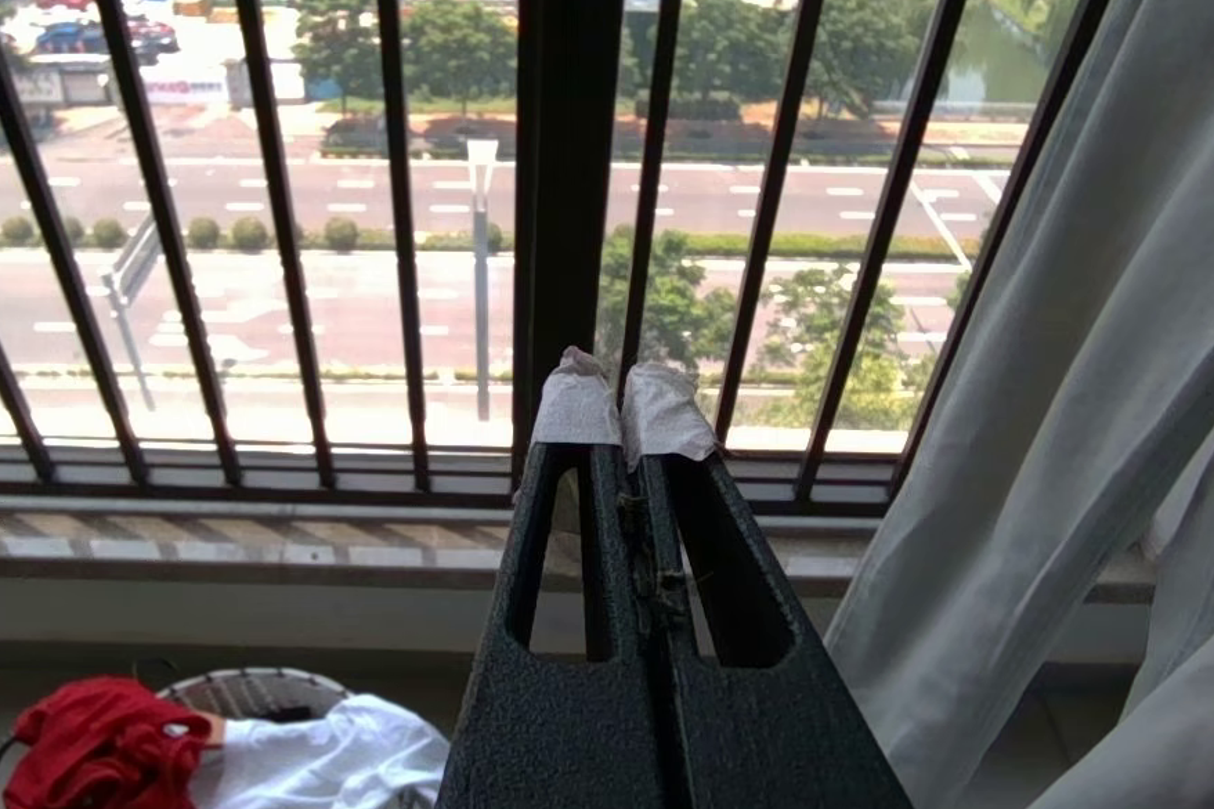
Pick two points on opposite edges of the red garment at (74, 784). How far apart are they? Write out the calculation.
Physical size ≈ 15.5 cm
Edge pixels: (10, 781), (186, 791)
Apparent size = √((186 − 10)² + (791 − 781)²) = 176 px
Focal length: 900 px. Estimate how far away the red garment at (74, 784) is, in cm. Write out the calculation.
Depth = focal length × physical size ÷ apparent size = 900 × 15.5 ÷ 176 = 79.3 cm
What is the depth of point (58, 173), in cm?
95.0
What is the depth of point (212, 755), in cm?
90.8
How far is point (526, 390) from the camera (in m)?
1.12
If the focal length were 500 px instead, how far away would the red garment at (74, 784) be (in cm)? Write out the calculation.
Depth = focal length × physical size ÷ apparent size = 500 × 15.5 ÷ 176 = 44.0 cm
